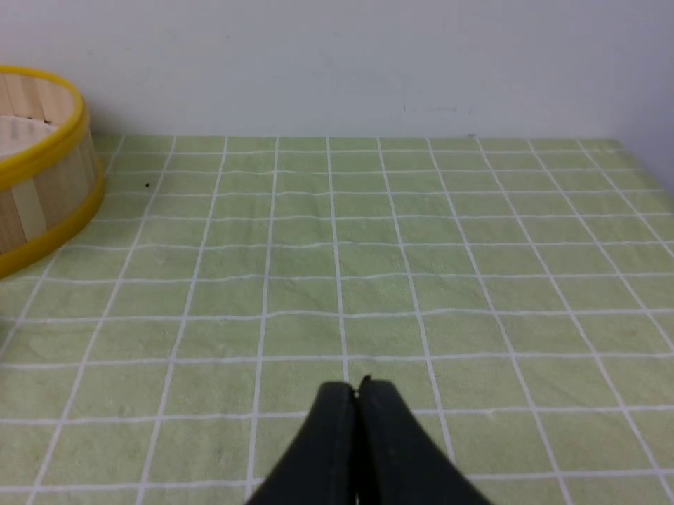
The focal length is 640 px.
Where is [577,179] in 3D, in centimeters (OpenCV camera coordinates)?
(20.2, -6.1, 53.9)

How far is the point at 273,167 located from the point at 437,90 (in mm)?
165

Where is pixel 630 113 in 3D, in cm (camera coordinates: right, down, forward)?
(27.0, -12.7, 59.1)

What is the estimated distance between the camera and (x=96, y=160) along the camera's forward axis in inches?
19.52

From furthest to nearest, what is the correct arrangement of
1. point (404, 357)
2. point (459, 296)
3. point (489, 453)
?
point (459, 296) > point (404, 357) > point (489, 453)

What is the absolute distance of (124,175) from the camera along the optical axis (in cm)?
53.1

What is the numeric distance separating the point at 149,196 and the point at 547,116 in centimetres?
36.3

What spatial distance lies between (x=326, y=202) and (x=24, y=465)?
285mm

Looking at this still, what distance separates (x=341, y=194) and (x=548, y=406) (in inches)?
9.76

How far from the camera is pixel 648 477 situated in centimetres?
29.0

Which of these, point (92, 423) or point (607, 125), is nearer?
point (92, 423)

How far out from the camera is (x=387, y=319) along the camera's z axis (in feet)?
1.251

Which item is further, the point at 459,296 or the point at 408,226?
the point at 408,226

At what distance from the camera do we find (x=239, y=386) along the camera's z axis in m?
0.332

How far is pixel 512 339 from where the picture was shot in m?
0.369

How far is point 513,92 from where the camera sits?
0.580 meters

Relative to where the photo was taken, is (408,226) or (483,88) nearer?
(408,226)

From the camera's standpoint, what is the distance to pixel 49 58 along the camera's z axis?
560mm

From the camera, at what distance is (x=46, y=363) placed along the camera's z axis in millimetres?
343

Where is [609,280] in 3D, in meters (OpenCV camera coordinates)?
(0.178, 0.019, 0.419)

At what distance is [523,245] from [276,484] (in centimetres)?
40.0

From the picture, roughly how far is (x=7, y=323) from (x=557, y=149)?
0.472 metres

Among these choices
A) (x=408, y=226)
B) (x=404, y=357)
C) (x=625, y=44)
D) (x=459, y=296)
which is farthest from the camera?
(x=625, y=44)
